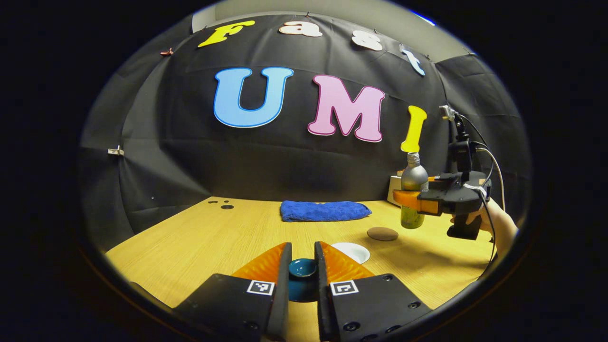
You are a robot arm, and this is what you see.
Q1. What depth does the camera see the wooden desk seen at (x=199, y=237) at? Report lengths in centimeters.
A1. Approx. 27.7 cm.

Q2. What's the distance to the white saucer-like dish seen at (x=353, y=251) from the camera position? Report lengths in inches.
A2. Approx. 9.6 in.

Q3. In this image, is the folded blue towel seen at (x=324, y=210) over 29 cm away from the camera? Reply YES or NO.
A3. YES.

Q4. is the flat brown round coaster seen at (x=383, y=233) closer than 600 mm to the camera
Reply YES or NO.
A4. YES.

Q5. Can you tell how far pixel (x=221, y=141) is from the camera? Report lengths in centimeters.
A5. Approx. 55.3 cm.

